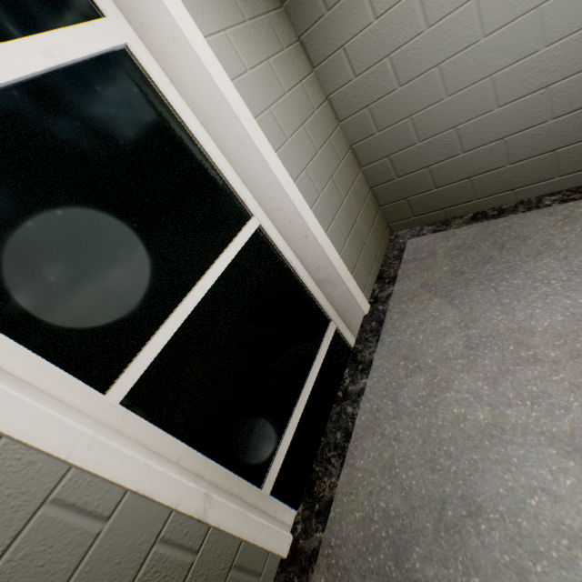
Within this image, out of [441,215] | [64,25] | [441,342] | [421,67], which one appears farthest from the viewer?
[441,215]

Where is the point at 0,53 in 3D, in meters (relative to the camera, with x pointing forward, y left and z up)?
(0.82, 0.82, 0.67)

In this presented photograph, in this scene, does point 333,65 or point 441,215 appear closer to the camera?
point 333,65

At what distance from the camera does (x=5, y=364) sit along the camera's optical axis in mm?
762

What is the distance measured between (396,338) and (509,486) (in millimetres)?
767

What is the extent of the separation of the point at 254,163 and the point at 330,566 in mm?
1646

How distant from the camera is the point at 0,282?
79 centimetres

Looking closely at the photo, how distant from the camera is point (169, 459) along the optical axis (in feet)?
3.38

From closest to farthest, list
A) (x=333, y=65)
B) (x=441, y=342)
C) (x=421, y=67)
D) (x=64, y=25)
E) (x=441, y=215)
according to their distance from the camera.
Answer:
(x=64, y=25) < (x=441, y=342) < (x=421, y=67) < (x=333, y=65) < (x=441, y=215)

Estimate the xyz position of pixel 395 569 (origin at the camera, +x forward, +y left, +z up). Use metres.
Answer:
(0.95, -0.34, -0.91)

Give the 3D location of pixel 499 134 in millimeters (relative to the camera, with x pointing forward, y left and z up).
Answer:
(1610, -1155, 868)

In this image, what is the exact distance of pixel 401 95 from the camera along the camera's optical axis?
166 centimetres

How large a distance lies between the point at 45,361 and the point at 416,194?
2.17m

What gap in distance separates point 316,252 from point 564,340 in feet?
3.67

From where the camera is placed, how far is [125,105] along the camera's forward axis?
3.58ft

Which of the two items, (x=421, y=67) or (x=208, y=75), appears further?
(x=421, y=67)

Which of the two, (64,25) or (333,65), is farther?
(333,65)

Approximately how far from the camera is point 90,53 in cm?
100

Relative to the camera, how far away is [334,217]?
174cm

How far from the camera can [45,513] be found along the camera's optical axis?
0.67 m

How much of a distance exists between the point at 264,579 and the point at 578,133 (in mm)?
2474

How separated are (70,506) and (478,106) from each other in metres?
2.32

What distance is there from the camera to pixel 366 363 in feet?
5.22
